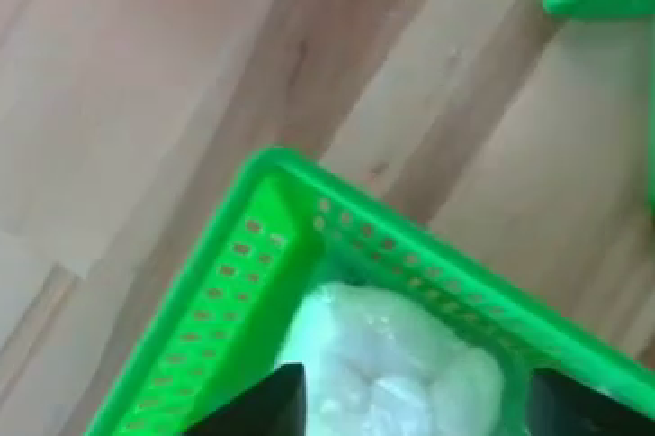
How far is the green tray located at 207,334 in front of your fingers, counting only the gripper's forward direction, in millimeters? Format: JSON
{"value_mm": 61}
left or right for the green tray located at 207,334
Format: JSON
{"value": "left"}
